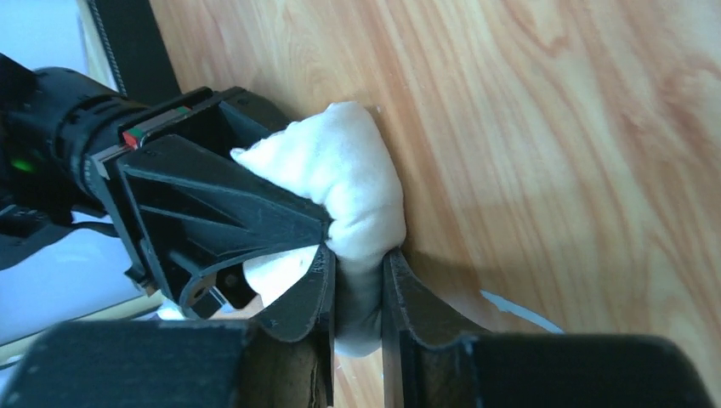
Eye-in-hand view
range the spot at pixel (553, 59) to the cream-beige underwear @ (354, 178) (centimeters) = 6.8
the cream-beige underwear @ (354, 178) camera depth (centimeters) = 12.7
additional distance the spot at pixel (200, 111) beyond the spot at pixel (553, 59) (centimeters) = 7.8
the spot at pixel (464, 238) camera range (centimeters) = 12.1
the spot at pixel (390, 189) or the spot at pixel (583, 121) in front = spot at pixel (583, 121)
